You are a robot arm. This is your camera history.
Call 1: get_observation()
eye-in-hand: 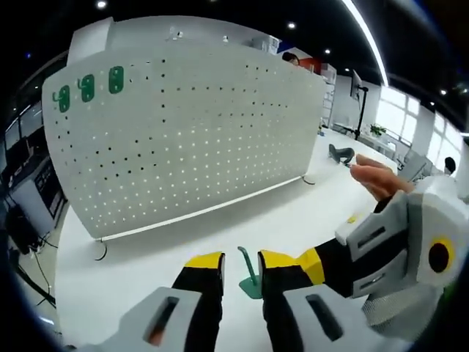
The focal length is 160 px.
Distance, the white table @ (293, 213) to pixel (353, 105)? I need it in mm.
5245
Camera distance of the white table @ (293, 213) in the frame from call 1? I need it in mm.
391
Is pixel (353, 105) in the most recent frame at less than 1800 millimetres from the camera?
no
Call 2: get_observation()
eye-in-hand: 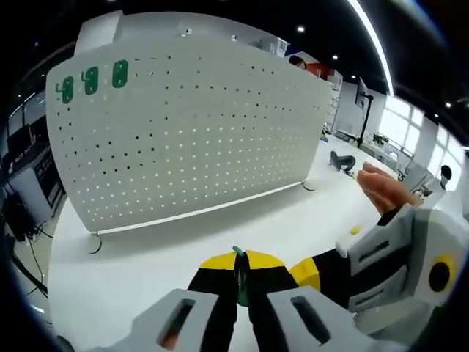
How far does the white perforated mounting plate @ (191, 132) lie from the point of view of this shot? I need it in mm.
255
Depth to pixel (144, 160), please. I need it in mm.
235
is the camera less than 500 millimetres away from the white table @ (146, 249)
yes
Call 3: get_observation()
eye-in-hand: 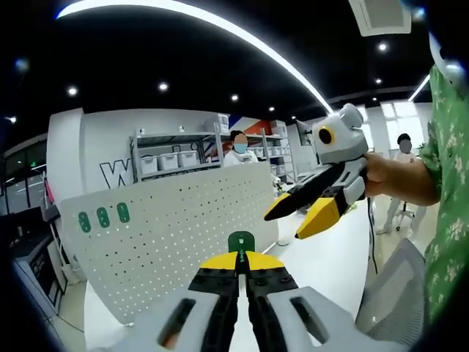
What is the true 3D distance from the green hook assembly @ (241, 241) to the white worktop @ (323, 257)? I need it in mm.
489
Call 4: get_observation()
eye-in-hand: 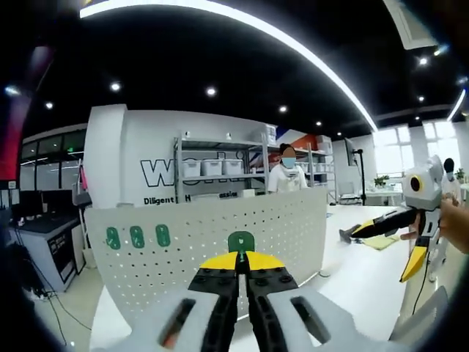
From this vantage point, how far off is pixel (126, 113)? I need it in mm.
1993
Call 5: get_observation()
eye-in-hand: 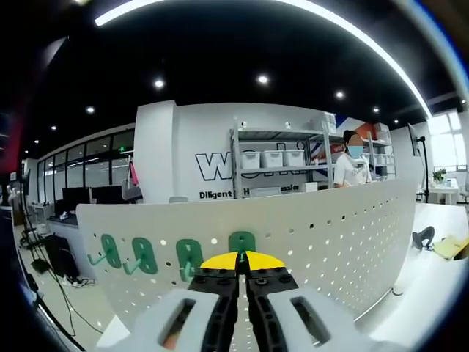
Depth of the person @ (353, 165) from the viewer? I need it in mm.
1204
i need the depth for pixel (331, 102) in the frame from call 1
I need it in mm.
3584
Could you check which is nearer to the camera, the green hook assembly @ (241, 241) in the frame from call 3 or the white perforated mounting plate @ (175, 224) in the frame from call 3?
green hook assembly
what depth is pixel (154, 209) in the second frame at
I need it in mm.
295
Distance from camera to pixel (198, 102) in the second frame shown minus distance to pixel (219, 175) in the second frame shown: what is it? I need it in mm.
-107
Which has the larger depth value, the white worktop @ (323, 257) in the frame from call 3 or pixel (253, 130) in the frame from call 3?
pixel (253, 130) in the frame from call 3
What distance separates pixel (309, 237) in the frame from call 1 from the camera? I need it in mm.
320
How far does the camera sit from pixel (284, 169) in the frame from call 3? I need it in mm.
4703
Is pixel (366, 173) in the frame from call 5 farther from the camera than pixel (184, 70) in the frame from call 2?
yes
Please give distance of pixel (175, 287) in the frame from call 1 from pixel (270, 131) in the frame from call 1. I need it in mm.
360
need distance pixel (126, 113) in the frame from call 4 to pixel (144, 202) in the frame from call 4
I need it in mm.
1604
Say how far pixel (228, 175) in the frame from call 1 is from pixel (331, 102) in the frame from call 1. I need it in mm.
4844
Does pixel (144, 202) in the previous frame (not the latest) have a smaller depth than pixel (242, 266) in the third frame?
no
